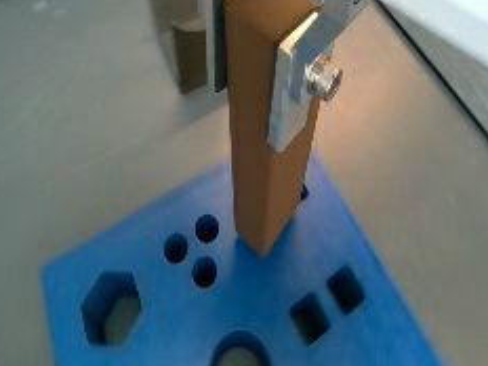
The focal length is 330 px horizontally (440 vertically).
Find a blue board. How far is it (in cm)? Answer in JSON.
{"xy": [333, 337], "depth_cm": 22.9}
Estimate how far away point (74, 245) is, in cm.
30.7
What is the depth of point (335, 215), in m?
0.267
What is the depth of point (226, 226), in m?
0.263
